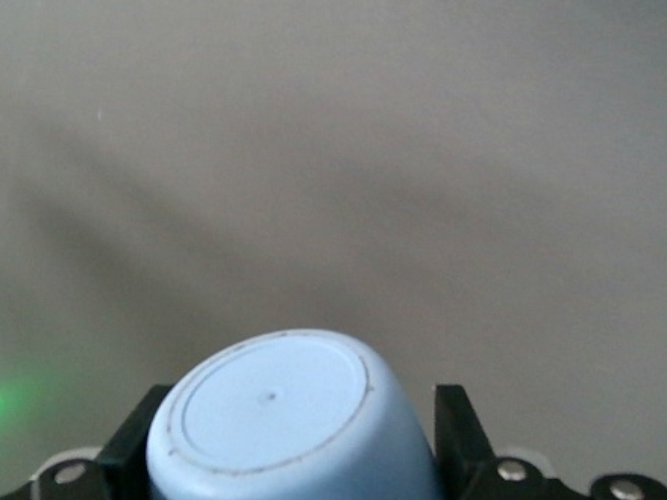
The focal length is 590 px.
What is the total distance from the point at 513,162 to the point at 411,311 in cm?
12.4

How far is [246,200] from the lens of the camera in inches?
19.10

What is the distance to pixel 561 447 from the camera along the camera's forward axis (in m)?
0.367

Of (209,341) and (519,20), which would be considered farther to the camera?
(209,341)

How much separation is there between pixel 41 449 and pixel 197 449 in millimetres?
697

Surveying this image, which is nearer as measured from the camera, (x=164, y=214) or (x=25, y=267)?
(x=164, y=214)

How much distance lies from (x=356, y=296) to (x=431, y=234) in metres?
0.077

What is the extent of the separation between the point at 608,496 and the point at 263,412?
0.064 m

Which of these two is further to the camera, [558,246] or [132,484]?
[558,246]

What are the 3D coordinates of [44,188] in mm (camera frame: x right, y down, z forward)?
(-317, -68, 638)

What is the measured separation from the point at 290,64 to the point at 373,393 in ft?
1.225

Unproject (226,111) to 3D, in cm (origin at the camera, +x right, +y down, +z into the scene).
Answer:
(-8.9, -11.6, 48.5)

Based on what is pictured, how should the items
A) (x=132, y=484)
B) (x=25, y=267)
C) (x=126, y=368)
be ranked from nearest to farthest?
1. (x=132, y=484)
2. (x=126, y=368)
3. (x=25, y=267)

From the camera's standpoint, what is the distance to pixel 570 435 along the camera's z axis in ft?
1.193

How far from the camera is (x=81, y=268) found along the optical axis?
0.618 meters

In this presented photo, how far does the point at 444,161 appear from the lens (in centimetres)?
38.6

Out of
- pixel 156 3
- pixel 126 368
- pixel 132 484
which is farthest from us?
pixel 126 368

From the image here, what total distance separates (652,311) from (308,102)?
0.270m

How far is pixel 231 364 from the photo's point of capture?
132 mm

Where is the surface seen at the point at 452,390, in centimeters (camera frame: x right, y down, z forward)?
(3.1, 3.6, 15.4)

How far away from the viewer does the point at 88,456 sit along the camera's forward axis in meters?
0.121

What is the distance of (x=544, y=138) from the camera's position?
1.145 feet

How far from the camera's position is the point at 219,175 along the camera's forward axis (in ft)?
1.634
